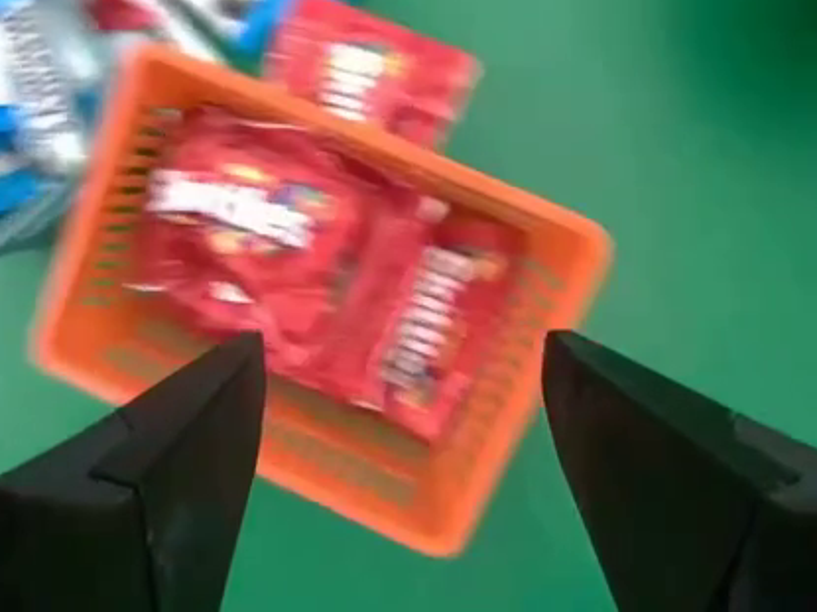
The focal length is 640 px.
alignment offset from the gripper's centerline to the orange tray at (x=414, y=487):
Right: 1.2 cm / down: 9.2 cm.
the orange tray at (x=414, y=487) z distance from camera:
21.5 cm.
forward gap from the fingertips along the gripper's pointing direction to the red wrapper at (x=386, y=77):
15.2 cm.
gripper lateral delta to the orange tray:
Right: 1.2 cm.
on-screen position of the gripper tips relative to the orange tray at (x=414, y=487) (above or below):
Above.
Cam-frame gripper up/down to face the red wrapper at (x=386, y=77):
Up.
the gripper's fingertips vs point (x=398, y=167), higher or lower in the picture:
Lower.
